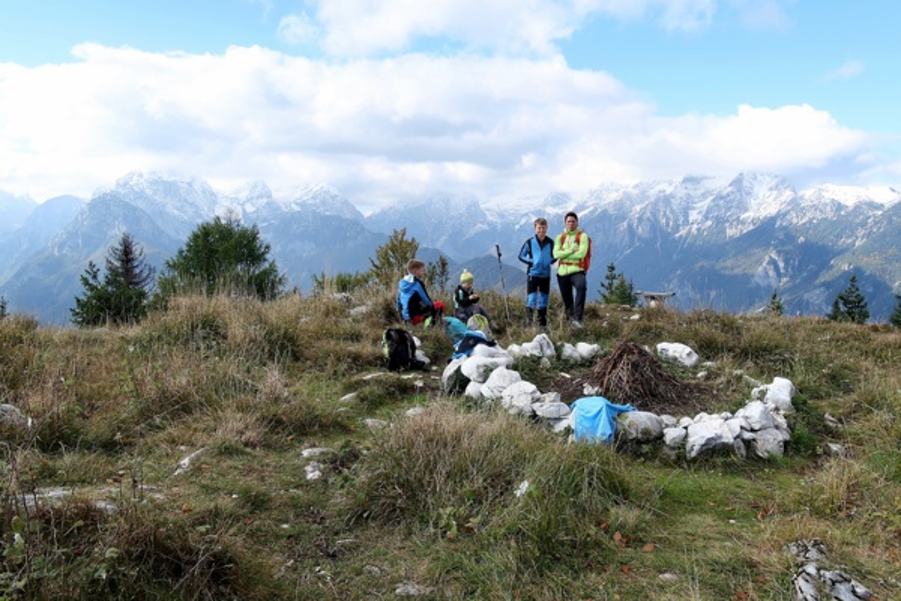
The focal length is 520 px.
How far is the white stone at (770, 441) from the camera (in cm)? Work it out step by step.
Opposite edges: (752, 443), (784, 443)
Actual size: about 30.8 cm
Size in pixels = 784 - 752 = 32 px
Depth = focal length * actual size / size in pixels = 520 * 30.8 / 32 = 500.5 cm
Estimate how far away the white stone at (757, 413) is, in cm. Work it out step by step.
Opposite edges: (748, 403), (772, 428)
Actual size: about 34.2 cm
Size in pixels = sqrt((772 - 748)^2 + (428 - 403)^2) = 35 px
Depth = focal length * actual size / size in pixels = 520 * 34.2 / 35 = 508.1 cm
